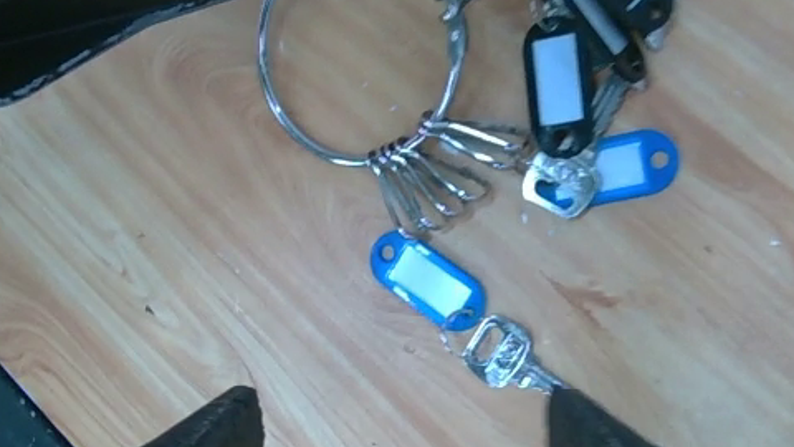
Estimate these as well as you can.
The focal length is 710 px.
how long the blue-tagged key at (414, 272) is? [cm] Leave out the unit.
4.9
Quick check: width of the blue-tagged key at (414, 272)? [cm] Leave out the unit.
2.2
Is the breadth of the black tag at (554, 45) smaller than 0.9 centimeters? True or false?
False.
What's the overall length of the black tag at (554, 45)? [cm] Leave out the unit.
4.8
